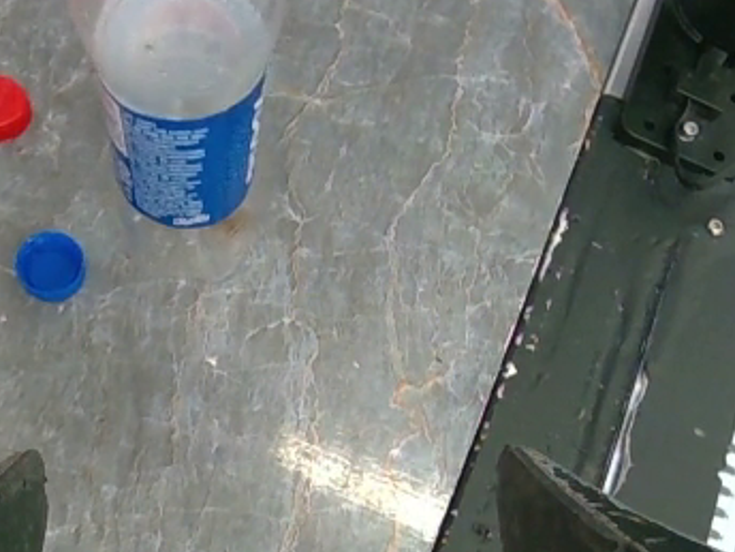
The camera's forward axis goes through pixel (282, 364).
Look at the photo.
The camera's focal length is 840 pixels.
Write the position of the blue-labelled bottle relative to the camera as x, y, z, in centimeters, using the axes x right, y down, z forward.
-3.0, -8.8, 24.5
